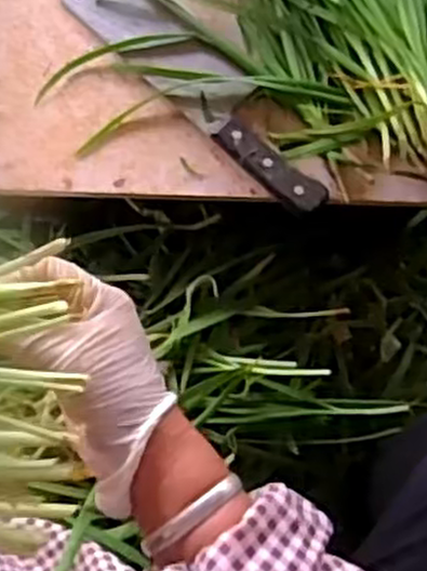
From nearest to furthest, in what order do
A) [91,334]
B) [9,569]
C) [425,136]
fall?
1. [91,334]
2. [9,569]
3. [425,136]

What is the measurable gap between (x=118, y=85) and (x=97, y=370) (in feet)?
0.96

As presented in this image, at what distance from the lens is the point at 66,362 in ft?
1.34

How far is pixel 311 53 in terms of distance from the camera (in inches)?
24.79

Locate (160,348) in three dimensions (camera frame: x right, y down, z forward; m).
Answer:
(-0.042, 0.049, 0.628)

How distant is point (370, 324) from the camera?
2.405 feet

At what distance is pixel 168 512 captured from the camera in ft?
1.37

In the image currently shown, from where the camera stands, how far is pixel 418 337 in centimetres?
78.0

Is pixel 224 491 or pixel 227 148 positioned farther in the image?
pixel 227 148

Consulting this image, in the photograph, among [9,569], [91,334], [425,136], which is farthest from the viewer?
[425,136]

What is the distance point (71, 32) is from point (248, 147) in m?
0.17

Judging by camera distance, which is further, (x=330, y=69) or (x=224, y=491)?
(x=330, y=69)

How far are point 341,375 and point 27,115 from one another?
33.8 centimetres

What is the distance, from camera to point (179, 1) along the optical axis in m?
0.64

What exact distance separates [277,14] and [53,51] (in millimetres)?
186

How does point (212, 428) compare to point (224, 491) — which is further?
point (212, 428)

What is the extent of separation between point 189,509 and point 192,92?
13.20 inches

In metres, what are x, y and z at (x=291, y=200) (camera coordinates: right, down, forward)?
(0.059, -0.065, 0.602)

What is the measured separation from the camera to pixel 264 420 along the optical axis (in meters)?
0.64

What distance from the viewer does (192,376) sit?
2.062ft

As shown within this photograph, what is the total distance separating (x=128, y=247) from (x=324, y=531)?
35.3 cm

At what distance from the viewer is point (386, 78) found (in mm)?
608

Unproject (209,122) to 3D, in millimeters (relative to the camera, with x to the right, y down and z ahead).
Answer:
(-3, -129, 618)
